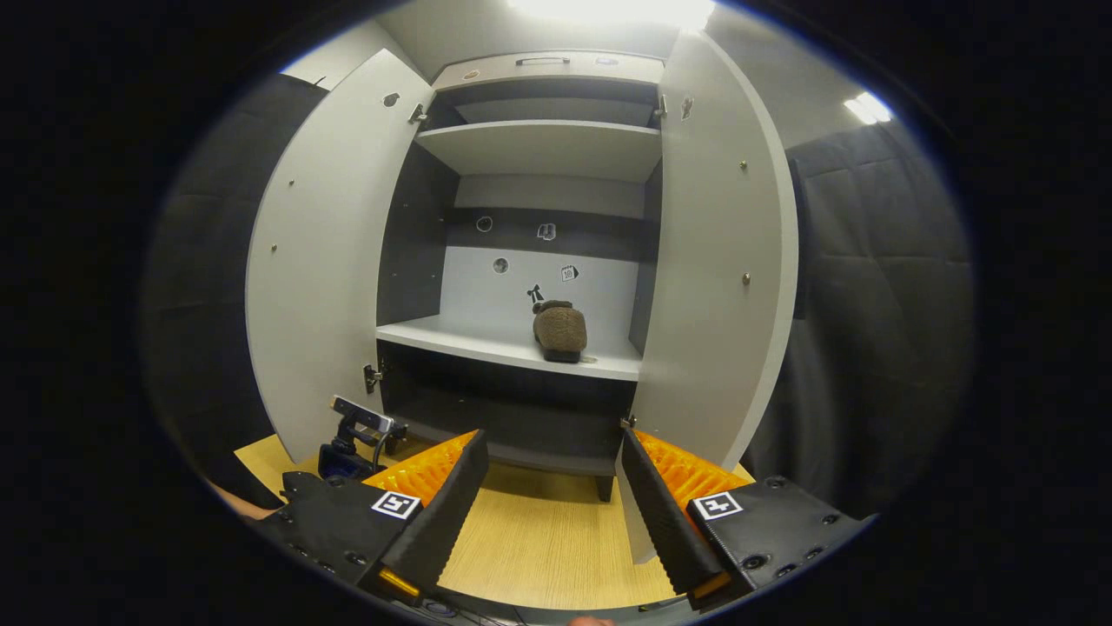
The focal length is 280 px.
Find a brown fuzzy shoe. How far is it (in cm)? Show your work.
Position in the image: (558, 322)
Opposite edges: (533, 331), (585, 331)
Apparent span = 585 - 533 = 52 px
Real span ≈ 7.9 cm
Distance = focal length * real span / apparent span = 280 * 7.9 / 52 = 42.5 cm
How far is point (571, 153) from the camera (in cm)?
48.5
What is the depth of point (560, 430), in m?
0.511
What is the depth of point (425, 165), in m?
0.463
